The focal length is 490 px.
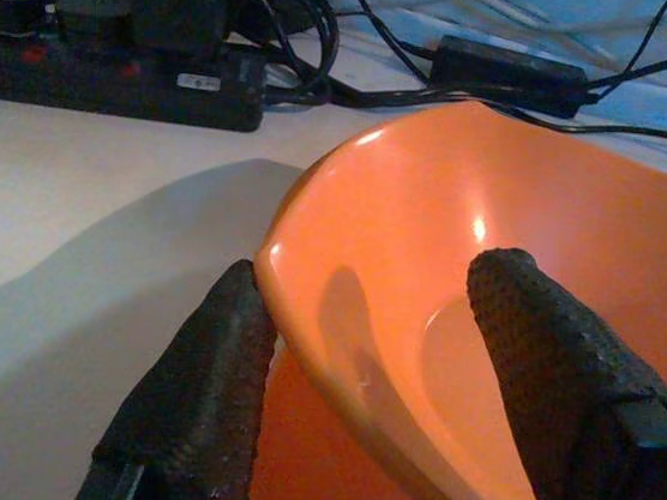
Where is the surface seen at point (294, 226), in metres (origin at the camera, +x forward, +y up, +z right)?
(0.108, 0.005, -0.009)

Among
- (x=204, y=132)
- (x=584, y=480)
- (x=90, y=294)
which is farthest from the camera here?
(x=204, y=132)

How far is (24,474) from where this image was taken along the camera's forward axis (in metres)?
0.129

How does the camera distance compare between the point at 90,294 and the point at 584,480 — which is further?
the point at 90,294

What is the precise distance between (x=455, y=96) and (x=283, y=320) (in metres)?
0.348

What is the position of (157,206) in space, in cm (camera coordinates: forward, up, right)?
(22.9, 2.0, -8.3)

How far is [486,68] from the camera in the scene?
0.413 m

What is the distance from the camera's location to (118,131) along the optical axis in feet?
0.915

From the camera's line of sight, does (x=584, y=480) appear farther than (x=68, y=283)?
No

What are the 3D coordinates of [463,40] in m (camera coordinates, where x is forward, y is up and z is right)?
(0.445, 0.194, 0.120)

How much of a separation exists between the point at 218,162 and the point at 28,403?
0.528 ft

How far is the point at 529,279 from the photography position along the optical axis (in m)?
0.088

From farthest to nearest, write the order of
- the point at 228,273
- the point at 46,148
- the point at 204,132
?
the point at 204,132, the point at 46,148, the point at 228,273

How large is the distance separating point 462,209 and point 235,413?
0.455 ft

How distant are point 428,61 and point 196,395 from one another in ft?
1.433

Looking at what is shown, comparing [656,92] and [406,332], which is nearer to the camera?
[406,332]

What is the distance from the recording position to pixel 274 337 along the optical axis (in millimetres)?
93

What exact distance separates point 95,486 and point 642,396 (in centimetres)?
6.8

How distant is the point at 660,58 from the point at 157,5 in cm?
39.1

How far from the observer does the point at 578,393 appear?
65 mm

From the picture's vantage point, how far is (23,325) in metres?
0.165

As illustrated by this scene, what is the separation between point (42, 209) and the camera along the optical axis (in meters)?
0.213

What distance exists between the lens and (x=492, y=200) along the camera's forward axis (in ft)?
0.634
